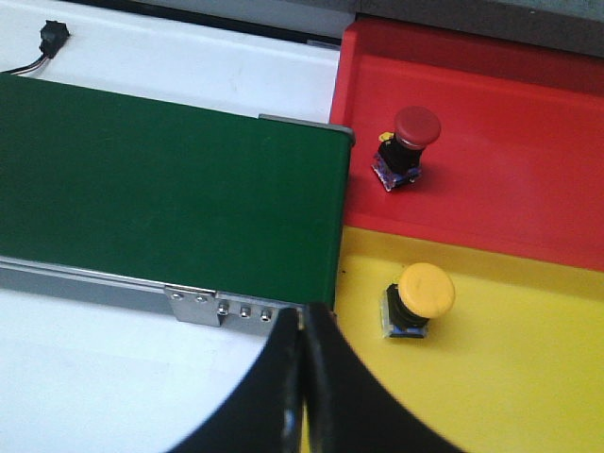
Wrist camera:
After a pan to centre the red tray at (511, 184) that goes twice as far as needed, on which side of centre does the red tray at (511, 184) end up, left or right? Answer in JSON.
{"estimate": "left"}
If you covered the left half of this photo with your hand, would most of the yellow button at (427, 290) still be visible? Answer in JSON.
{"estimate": "yes"}
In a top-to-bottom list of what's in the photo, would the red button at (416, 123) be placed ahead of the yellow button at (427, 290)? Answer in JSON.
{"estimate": "yes"}
